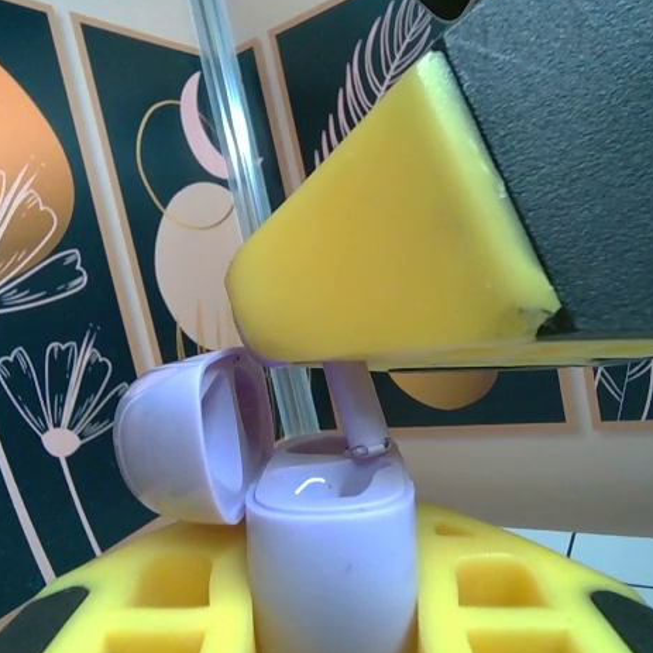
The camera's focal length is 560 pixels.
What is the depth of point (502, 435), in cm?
76.4
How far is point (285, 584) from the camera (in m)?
0.061
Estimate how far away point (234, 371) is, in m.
0.083
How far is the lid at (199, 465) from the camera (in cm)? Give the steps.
Real span ≈ 2.1 cm
Edges: (179, 361), (210, 522)
Span in pixels = √((210 − 179)² + (522 − 361)²) = 164 px
Depth = focal length × real span ÷ span in pixels = 560 × 2.1 ÷ 164 = 7.2 cm
